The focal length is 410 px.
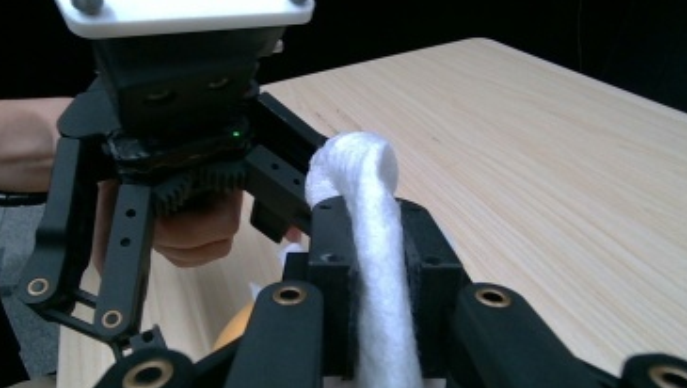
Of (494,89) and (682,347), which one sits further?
(494,89)

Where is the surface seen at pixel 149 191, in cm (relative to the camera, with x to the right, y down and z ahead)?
(-6.7, -0.1, 13.8)

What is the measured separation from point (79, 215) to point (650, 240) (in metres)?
0.353

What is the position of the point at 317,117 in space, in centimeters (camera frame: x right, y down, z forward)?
(-3.0, -8.7, 46.7)

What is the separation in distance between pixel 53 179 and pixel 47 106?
0.161 meters

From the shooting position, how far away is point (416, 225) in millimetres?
91

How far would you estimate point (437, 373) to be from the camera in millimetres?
79

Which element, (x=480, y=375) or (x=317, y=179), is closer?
(x=480, y=375)

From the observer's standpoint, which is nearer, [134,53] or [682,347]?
[134,53]

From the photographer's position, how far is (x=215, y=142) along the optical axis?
0.151 meters

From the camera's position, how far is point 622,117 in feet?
1.464

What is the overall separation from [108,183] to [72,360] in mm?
152

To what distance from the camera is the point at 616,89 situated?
0.502 meters

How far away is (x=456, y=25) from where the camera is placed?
1.132 meters

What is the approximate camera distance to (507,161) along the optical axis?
0.387 metres

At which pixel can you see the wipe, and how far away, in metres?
[369,208], 0.093 metres

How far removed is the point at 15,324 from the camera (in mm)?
1039

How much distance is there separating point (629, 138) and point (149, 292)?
452mm
